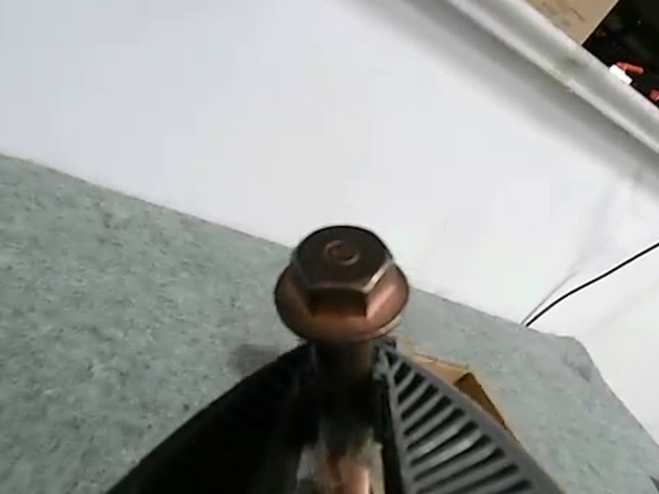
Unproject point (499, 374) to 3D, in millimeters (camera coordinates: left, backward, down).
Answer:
(-161, -598, 120)

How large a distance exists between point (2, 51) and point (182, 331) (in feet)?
0.680

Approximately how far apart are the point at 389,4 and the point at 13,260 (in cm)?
30.8

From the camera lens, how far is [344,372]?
0.116 meters

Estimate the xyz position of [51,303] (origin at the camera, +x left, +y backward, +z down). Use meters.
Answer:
(0.150, -0.349, 0.030)

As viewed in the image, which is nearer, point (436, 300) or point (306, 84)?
point (306, 84)

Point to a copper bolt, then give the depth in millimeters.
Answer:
(341, 287), 109 millimeters

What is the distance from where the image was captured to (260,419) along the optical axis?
10.8 cm

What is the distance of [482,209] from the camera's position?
2.072 feet

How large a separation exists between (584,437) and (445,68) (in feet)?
1.177

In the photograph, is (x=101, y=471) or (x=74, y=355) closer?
(x=101, y=471)

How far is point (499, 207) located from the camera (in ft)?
2.095

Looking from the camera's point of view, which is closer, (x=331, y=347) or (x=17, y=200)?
(x=331, y=347)

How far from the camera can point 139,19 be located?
42.4 cm

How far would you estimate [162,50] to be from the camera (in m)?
0.440

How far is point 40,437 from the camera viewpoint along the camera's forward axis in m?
0.277

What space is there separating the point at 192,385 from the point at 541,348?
48.5 centimetres

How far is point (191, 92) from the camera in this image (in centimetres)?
46.3
